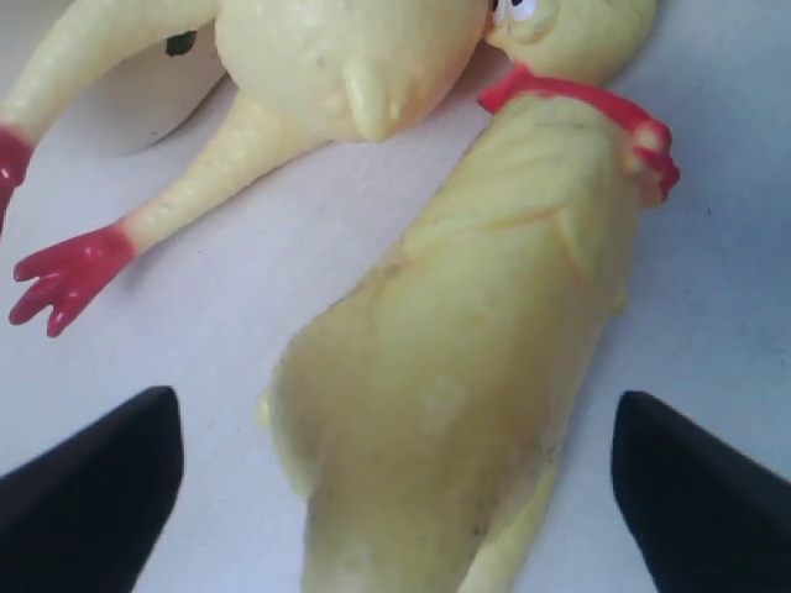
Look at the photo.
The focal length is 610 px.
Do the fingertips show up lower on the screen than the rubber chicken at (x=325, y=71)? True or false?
True.
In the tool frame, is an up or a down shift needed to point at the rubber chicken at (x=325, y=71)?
The gripper should go up.
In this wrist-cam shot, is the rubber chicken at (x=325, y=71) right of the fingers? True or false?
False
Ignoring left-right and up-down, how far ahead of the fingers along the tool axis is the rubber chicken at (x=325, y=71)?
2.7 in more.
